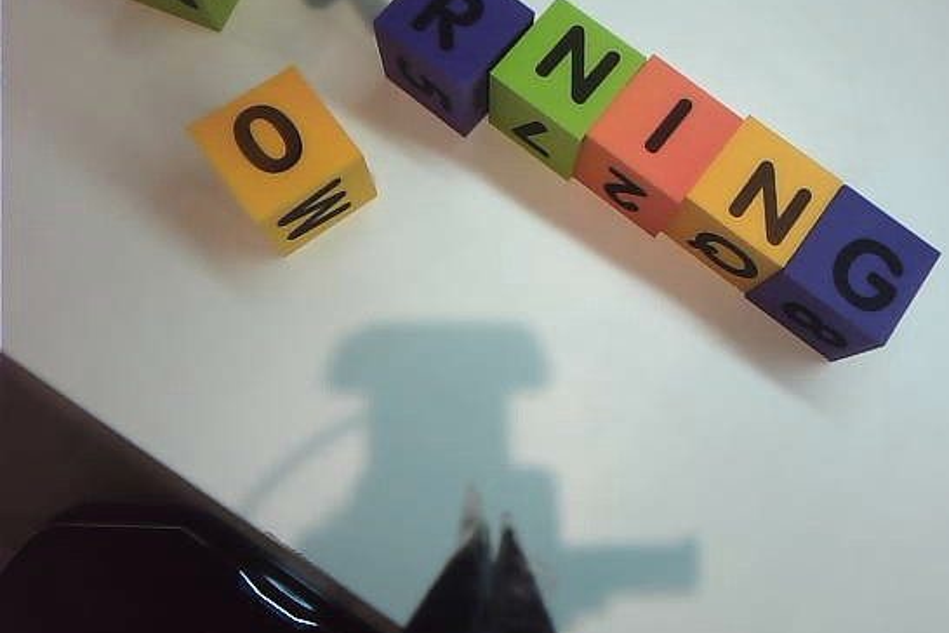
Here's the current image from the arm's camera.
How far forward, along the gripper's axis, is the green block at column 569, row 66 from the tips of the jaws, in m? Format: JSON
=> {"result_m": 0.264}
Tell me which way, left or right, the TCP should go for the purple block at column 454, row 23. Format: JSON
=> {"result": "left"}
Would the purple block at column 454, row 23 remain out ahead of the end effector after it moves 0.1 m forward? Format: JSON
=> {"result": true}
